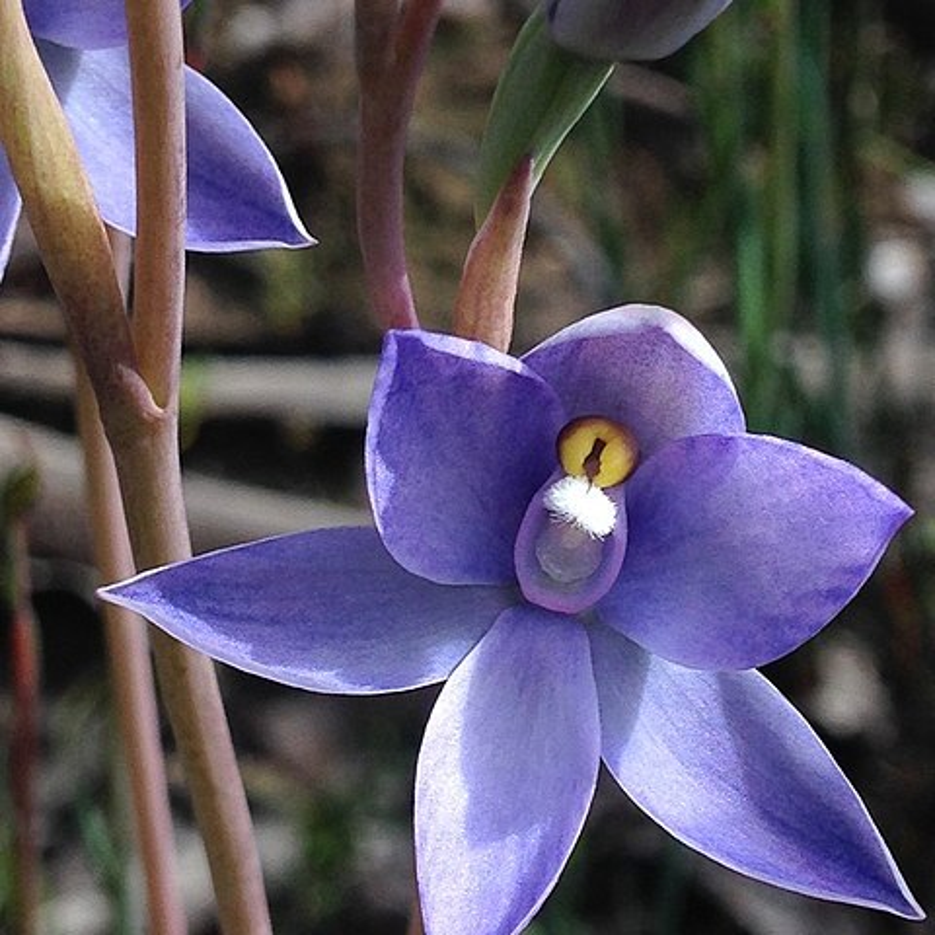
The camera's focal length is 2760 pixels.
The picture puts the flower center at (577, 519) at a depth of 11.2 cm.
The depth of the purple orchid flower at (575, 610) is 11.4 cm.
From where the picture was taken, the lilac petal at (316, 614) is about 10.8 cm away.
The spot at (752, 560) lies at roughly 10.9 cm from the camera.
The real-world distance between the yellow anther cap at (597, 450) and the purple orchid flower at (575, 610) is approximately 0.7 cm.
